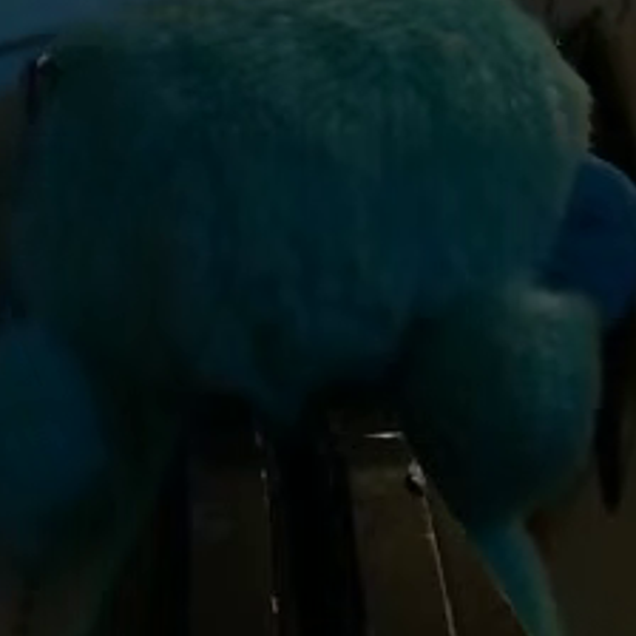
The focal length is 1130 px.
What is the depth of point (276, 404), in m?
0.106
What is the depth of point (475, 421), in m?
0.106
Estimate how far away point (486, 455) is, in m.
0.106
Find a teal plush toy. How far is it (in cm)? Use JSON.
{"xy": [302, 174], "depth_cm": 10.5}
